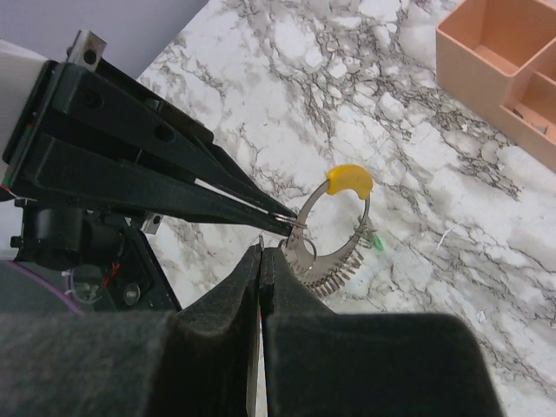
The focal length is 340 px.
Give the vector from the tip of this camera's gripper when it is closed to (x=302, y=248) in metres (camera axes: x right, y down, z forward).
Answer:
(0.020, 0.004, 0.052)

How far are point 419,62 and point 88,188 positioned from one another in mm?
387

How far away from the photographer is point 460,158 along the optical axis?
0.354 meters

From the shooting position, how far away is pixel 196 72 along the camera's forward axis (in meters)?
0.546

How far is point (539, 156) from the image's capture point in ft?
1.044

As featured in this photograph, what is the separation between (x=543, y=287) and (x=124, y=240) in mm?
512

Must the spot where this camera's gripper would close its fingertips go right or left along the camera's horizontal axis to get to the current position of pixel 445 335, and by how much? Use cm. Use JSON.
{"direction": "right", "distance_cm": 2.3}

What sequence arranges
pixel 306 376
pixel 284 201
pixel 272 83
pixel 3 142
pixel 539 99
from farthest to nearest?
1. pixel 272 83
2. pixel 284 201
3. pixel 539 99
4. pixel 3 142
5. pixel 306 376

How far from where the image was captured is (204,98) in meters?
0.525

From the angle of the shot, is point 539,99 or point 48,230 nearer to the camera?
point 539,99

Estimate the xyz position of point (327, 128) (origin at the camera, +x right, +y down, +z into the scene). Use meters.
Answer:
(0.059, -0.102, 0.426)

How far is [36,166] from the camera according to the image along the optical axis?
137mm

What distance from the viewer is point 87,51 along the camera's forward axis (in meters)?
0.150

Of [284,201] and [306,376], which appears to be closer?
[306,376]

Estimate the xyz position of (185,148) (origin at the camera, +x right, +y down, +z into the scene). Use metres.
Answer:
(-0.046, -0.030, 0.166)

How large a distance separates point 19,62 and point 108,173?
0.051 m

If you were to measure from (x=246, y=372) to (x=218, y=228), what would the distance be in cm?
40.3

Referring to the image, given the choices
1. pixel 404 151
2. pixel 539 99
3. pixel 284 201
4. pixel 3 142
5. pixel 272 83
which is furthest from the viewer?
pixel 272 83

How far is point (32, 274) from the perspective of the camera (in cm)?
40.9

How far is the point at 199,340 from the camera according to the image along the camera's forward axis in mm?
41

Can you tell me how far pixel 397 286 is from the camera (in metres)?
0.350

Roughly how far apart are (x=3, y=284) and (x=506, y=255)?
767 millimetres

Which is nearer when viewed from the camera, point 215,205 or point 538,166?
point 215,205

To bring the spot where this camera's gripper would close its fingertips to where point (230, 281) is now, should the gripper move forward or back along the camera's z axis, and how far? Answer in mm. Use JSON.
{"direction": "back", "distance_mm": 48}

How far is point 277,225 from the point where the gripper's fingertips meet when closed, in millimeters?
35

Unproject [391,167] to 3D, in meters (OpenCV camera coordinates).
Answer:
(0.125, -0.048, 0.382)

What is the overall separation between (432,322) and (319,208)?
1.226ft
